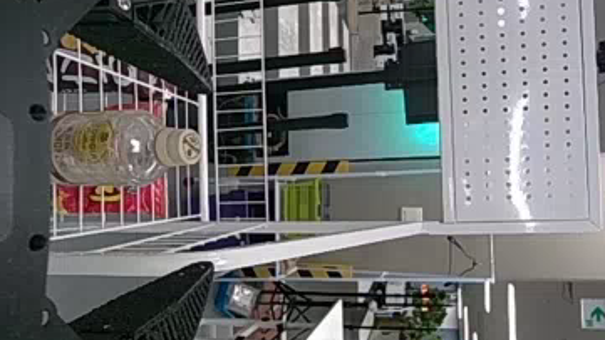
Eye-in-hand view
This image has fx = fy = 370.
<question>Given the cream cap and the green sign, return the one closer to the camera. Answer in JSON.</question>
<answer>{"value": "cream cap"}</answer>
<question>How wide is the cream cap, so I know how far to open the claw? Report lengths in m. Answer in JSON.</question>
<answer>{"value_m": 0.03}</answer>
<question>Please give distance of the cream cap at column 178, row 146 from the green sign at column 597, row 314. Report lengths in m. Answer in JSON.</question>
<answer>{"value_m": 3.20}</answer>
